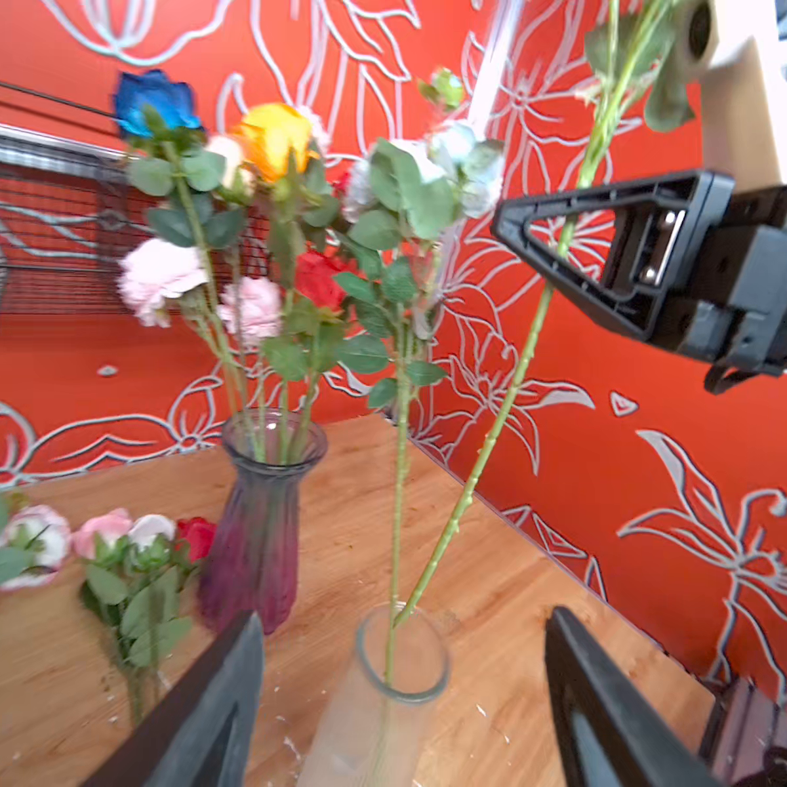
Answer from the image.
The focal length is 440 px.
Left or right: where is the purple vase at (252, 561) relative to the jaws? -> left
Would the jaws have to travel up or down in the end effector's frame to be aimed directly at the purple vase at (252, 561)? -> down
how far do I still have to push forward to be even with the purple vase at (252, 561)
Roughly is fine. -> 10in
